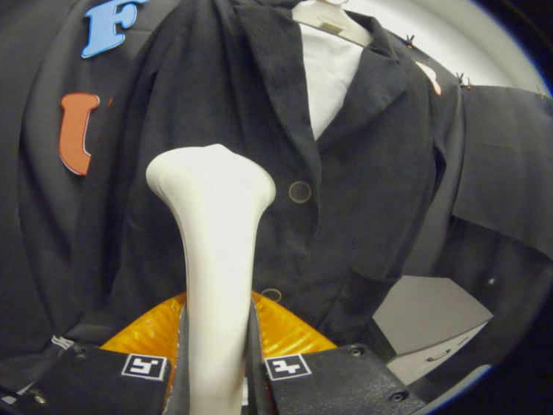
Relative to the camera, the spot at (245, 247) sits at a depth of 12.9 cm.
The spot at (36, 254) is at a depth of 55.2 cm.
From the viewpoint of this photo, the spot at (136, 126) is 19.3 cm away.
The z-distance from the camera to the spot at (79, 138) is 49.8 cm.
Depth-wise, of the spot at (426, 183) and the spot at (313, 215), the nearer is the spot at (313, 215).
The distance between the lens and the spot at (251, 345) is 9.0 cm.
